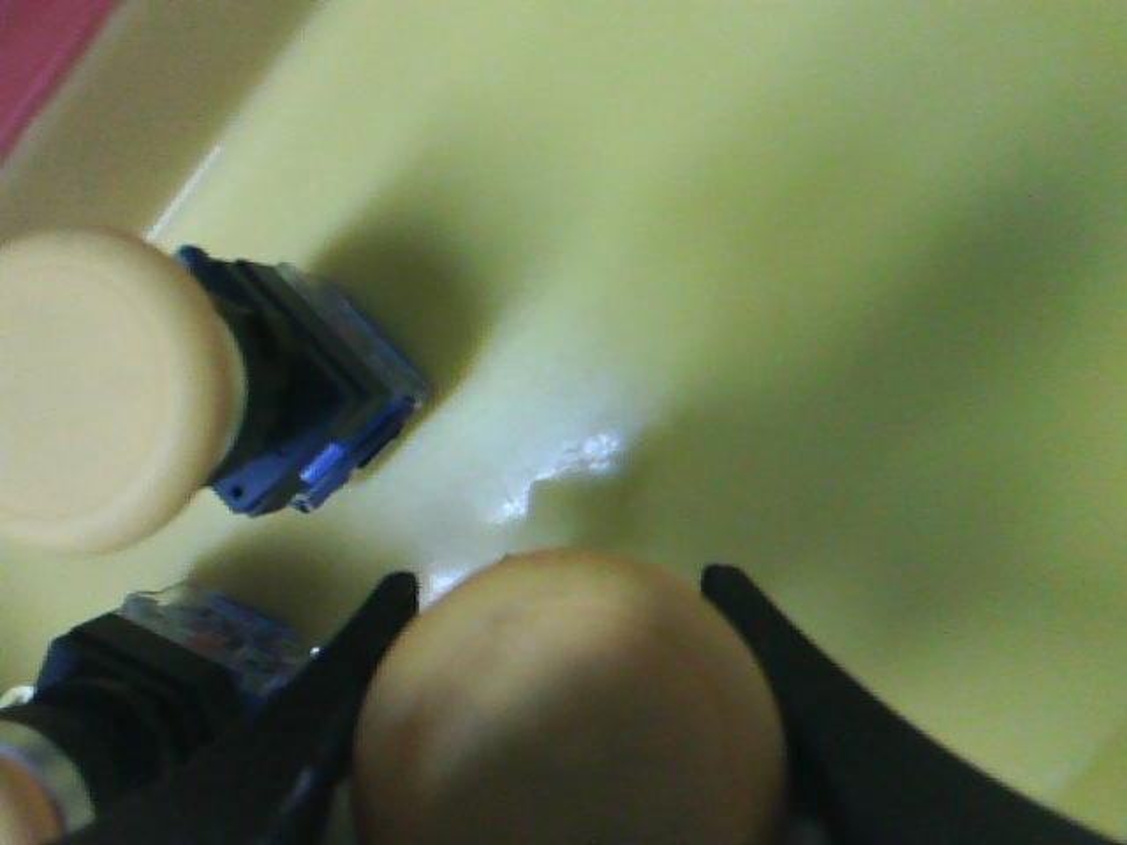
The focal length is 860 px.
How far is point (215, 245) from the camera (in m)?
0.179
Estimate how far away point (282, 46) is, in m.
0.174
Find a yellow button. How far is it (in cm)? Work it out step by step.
Pixel: (124, 379)
Edges: (122, 235), (122, 544)
Span in the image = 544 - 235 = 309 px
True span ≈ 3.5 cm
Distance from the camera = focal length × true span / span in the image = 860 × 3.5 / 309 = 9.7 cm
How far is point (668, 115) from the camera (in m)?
0.163
